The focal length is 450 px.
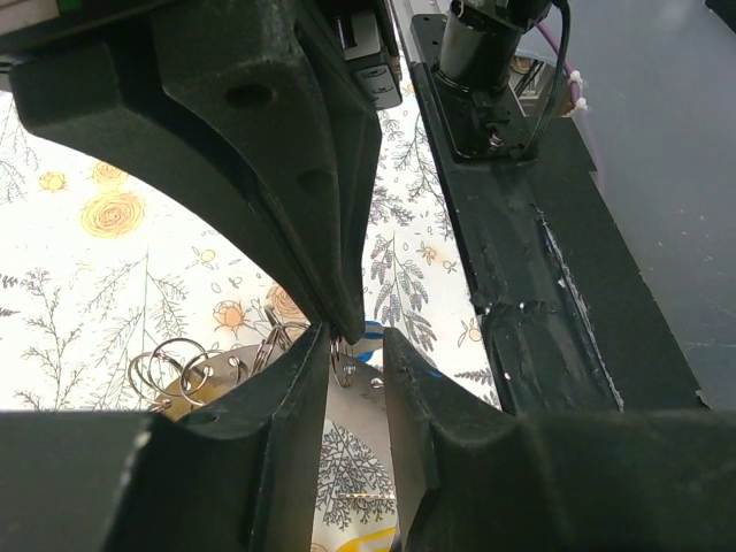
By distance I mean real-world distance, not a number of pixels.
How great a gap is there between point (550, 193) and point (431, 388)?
0.297 metres

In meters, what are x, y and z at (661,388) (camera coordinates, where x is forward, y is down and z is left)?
(0.267, 0.065, -0.182)

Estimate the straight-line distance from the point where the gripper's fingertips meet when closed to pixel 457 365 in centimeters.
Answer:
13.5

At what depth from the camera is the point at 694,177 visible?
364 millimetres

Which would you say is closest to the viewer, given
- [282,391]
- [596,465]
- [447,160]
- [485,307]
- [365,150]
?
[596,465]

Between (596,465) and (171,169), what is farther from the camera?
(171,169)

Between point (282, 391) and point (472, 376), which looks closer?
point (282, 391)

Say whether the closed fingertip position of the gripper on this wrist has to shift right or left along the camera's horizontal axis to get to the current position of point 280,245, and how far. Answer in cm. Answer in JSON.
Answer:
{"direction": "left", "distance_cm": 2.0}

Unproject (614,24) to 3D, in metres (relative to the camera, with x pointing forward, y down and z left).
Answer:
(0.476, -0.273, -0.273)

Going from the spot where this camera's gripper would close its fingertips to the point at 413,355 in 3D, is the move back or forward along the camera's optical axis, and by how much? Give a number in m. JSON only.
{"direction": "back", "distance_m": 0.036}

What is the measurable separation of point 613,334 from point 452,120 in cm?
20.5

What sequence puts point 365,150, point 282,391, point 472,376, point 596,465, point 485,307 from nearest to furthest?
point 596,465 → point 282,391 → point 365,150 → point 472,376 → point 485,307

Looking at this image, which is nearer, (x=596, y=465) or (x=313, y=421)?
(x=596, y=465)

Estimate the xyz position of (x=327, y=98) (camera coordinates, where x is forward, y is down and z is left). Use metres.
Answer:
(0.109, -0.044, 0.008)

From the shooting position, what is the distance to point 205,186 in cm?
10.1

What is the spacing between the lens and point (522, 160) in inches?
14.10

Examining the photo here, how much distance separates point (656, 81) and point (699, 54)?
8.1cm

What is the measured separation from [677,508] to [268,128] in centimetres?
8.0

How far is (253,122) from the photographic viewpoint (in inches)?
3.23

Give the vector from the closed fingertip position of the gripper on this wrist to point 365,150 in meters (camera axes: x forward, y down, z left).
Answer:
(-0.002, -0.061, -0.003)

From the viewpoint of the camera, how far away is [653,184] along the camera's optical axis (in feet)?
1.169

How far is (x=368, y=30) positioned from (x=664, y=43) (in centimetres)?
51.1

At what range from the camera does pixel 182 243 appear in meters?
0.298

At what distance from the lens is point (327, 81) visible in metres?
0.099

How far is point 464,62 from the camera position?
366 millimetres

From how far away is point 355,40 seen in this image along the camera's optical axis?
11.0cm

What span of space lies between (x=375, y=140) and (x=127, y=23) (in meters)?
0.093
